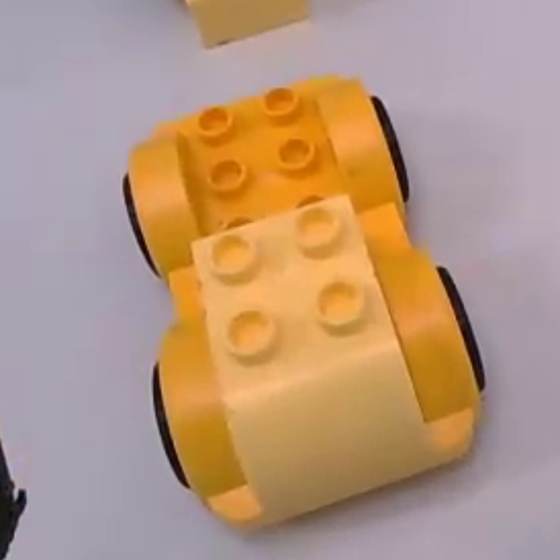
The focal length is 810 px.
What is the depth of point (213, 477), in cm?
14.0
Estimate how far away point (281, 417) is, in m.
0.13
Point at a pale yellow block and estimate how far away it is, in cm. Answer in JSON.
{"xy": [319, 368], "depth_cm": 13.6}
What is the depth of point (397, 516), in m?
0.16
